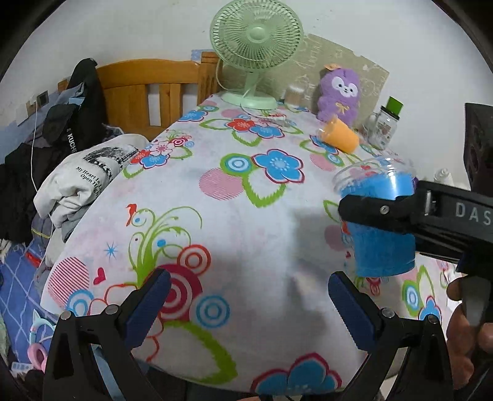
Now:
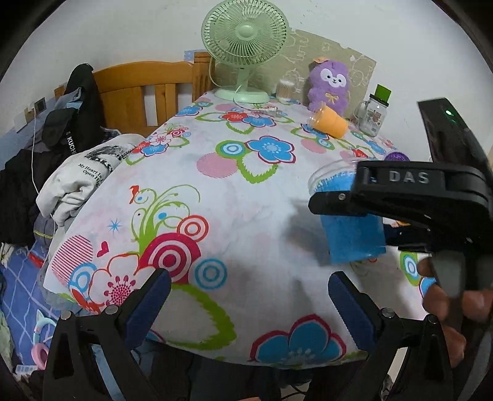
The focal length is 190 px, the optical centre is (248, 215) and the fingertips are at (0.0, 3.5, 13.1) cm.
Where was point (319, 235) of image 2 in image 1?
[326, 269]
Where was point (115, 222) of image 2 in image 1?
[111, 247]
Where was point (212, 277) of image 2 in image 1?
[214, 315]
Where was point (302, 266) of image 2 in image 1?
[307, 305]
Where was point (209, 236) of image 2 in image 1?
[211, 269]
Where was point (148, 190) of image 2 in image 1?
[147, 211]
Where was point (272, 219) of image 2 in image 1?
[278, 251]
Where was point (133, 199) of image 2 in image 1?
[130, 220]
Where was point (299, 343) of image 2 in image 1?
[298, 379]
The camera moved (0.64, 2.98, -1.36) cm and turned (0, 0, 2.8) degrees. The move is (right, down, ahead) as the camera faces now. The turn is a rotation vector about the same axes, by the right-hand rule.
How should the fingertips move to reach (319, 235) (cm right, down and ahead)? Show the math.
In image 1: (326, 269)
Lens distortion: too large to triangulate
Depth ≈ 19.2 cm
Right of the camera ≈ 7.6 cm
Down from the camera ≈ 2.2 cm
From the fingertips = (right, down, depth) − fingertips = (7.6, 2.2, 19.2) − (0.0, 3.5, 13.1) = (7.6, -1.3, 6.1) cm
If I closed now, would that point be between the fingertips? no
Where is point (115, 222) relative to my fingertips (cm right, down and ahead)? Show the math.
In image 1: (111, 247)
Lens distortion: too large to triangulate
Depth ≈ 16.3 cm
Right of the camera ≈ -13.9 cm
Down from the camera ≈ 0.8 cm
From the fingertips = (right, down, depth) − fingertips = (-13.9, 0.8, 16.3) − (0.0, 3.5, 13.1) = (-13.9, -2.7, 3.2) cm
If I closed now, would that point be between the fingertips? no
